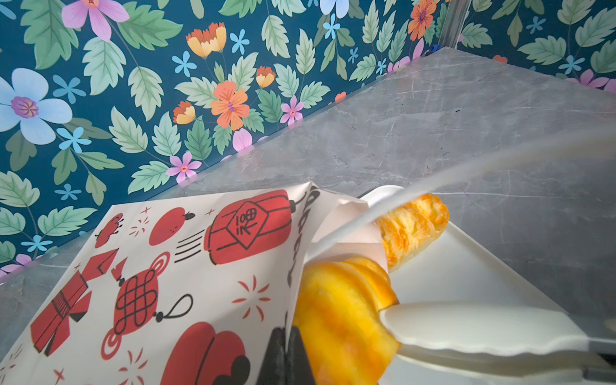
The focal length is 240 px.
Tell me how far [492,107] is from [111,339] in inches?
24.07

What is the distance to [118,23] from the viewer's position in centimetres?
29.7

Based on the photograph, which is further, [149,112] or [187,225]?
[149,112]

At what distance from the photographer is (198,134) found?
1.399 feet

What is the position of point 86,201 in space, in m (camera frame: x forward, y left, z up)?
(0.368, 0.364, -0.014)

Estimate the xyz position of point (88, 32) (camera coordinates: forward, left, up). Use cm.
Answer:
(28.3, 27.0, 18.3)

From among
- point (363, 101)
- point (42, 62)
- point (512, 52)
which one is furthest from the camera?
point (512, 52)

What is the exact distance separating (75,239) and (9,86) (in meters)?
0.23

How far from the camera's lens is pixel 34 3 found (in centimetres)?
24.8

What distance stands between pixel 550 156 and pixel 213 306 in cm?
49.3

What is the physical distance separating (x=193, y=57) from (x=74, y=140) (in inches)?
8.03

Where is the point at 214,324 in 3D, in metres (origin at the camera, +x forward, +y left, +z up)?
(0.119, 0.049, -0.064)

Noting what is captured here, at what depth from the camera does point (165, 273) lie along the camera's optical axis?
6.17 inches

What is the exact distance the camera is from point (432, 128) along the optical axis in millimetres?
457

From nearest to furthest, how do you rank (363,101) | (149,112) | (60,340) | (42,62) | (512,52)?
(60,340) → (42,62) → (149,112) → (363,101) → (512,52)

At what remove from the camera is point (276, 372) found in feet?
0.22

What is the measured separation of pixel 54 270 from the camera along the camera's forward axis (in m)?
0.33

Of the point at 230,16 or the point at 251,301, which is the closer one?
the point at 251,301

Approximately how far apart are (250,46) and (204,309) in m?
0.40

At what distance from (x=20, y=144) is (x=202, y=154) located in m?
0.24

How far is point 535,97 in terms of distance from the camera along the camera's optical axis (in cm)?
48.4

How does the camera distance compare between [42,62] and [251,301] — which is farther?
[42,62]

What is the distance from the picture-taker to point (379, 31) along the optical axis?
0.55m
